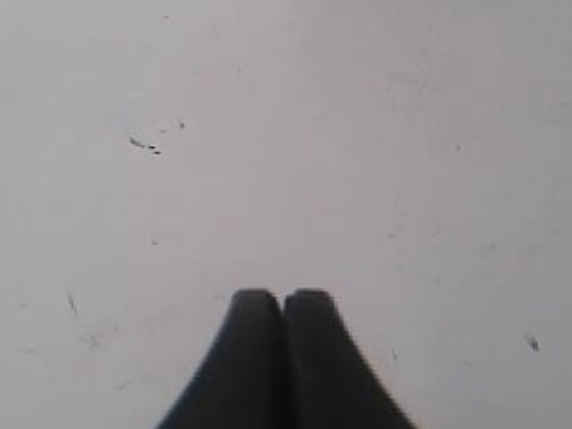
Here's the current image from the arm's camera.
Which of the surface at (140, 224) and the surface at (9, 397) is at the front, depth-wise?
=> It looks like the surface at (9, 397) is nearer.
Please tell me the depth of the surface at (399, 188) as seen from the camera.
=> 305 mm.
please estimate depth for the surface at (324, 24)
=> The depth is 369 mm.
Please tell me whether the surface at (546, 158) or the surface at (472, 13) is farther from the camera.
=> The surface at (472, 13) is further away.
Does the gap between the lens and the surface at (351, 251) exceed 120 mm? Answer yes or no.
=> Yes
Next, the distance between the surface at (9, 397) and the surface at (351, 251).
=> It comes to 112 mm.
